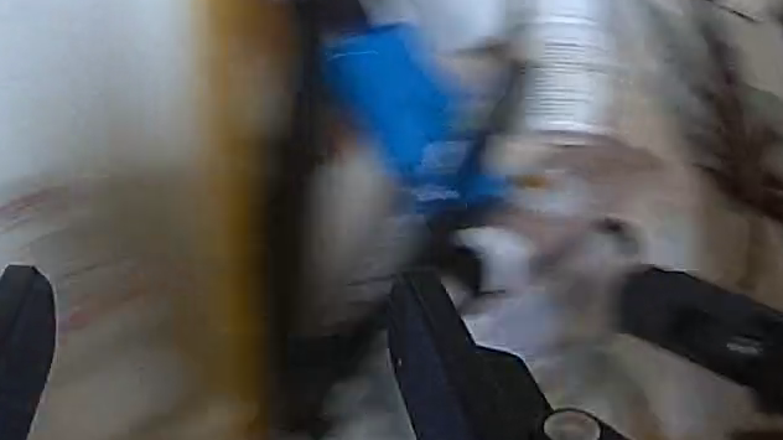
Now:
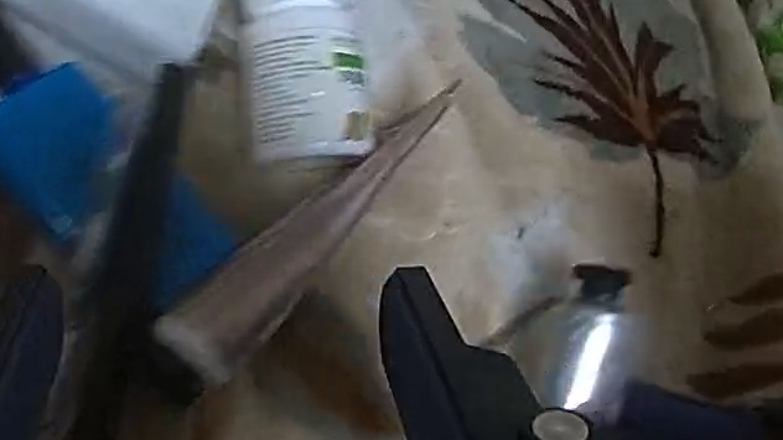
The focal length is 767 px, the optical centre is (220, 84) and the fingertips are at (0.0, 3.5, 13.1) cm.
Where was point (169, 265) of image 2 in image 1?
[470, 183]
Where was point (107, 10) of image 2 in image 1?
out of view
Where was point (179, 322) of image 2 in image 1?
[487, 232]
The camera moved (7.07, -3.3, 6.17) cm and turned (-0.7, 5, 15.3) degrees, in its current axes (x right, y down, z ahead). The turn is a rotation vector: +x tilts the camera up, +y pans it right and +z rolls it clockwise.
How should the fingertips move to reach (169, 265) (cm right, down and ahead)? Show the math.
In image 1: (470, 183)
Lens distortion: small
Corrected for the turn = (470, 183) rotated by (0.7, -5, -15.3) degrees = (414, 112)
Shift in x = 414 − 169 = 245 px
Pixels from centre = 414 − 220 = 194 px
Depth = (focal length × move right − pixels from centre × move ahead) ÷ shift = (767 × 7.07 − 194 × 6.17) ÷ 245 = (5422.69 − 1196.98) ÷ 245 = 4225.71 ÷ 245 = 17.2 cm
Right of the camera ≈ -1.2 cm
Down from the camera ≈ 4.2 cm
Offset = (right, down, depth) − fingertips = (-1.2, 4.2, 17.2) − (0.0, 3.5, 13.1) = (-1.2, 0.7, 4.1) cm
Between the fingers? no
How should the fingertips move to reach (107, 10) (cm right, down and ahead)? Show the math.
In image 1: out of view, so can't triangulate
Estimated depth ≈ 19.1 cm
Right of the camera = (x − centre x) × depth ÷ focal length = (107 − 220) × 19.1 ÷ 767 = -2.8 cm
Down from the camera = (y − centre y) × depth ÷ focal length = (10 − 84) × 19.1 ÷ 767 = -1.8 cm
Offset = (right, down, depth) − fingertips = (-2.8, -1.8, 19.1) − (0.0, 3.5, 13.1) = (-2.8, -5.3, 6.0) cm
Between the fingers? no
